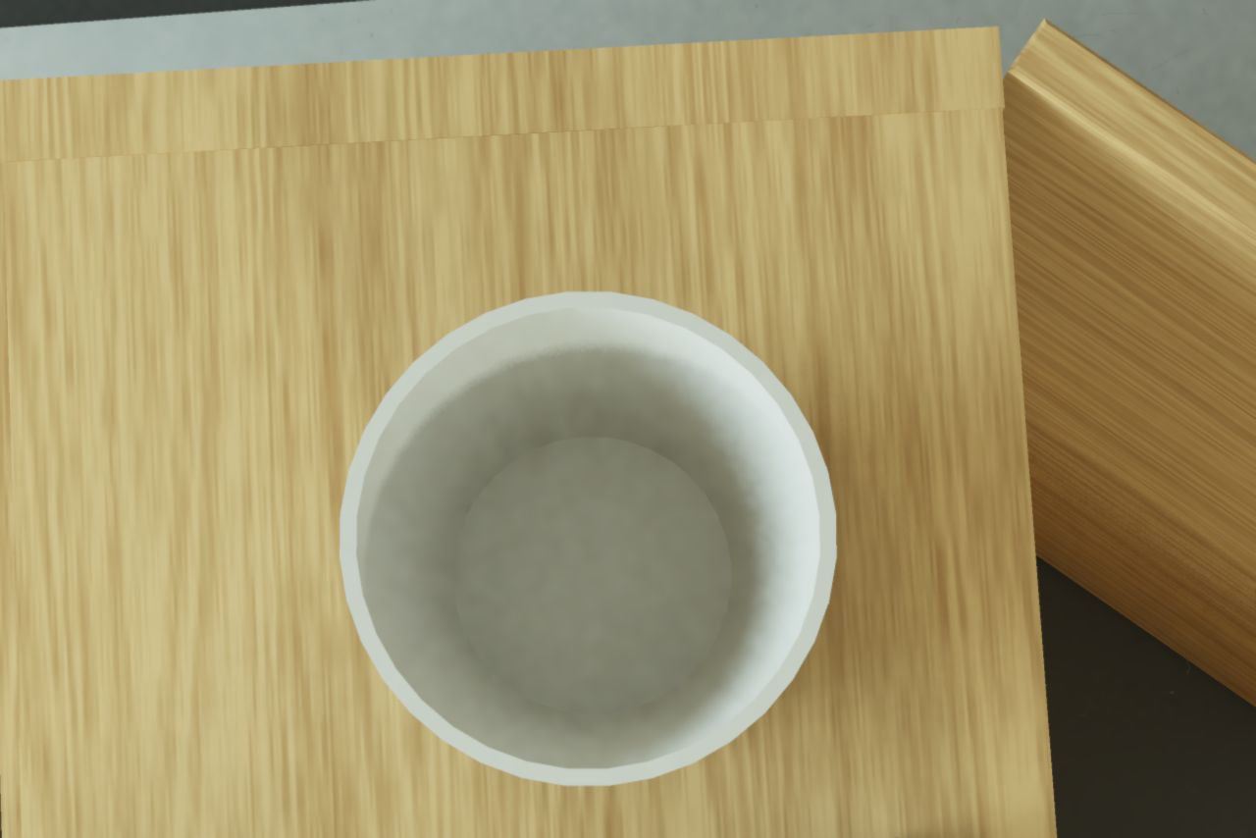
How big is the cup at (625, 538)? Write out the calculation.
Actual size ≈ 8.9 cm
Edges: (340, 538), (835, 538)
Size in pixels = 835 - 340 = 495 px
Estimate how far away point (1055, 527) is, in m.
1.072
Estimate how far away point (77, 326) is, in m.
0.641
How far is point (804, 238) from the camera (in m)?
0.644
